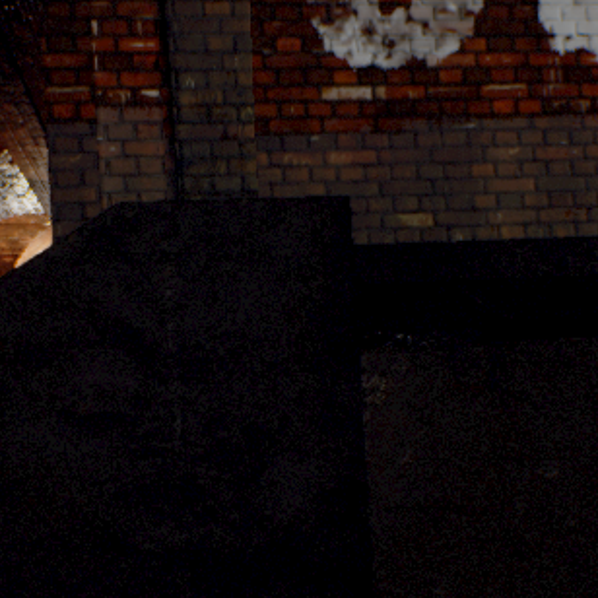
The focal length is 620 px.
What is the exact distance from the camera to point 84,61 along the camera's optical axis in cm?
354

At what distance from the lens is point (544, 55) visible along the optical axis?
411 centimetres

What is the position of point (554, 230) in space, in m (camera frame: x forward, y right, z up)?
(3.95, 1.45, 0.37)

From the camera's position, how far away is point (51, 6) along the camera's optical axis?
3547mm

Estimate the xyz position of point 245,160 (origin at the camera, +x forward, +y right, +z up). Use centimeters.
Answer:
(341, -31, 71)

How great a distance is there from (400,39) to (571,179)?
1294 millimetres

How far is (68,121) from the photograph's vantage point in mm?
3470

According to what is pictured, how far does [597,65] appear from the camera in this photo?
13.7 ft

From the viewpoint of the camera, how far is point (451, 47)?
3.98m

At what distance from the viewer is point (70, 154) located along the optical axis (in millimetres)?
3444

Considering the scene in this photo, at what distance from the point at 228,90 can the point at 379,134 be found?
3.02 ft

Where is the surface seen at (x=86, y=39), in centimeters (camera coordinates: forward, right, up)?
(356, -121, 142)

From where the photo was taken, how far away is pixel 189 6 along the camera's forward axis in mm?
3448

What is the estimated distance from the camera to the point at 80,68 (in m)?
3.53

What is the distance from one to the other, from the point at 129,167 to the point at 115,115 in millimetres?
288

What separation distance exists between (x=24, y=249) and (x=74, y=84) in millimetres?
14774

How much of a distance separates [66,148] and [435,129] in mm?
2105
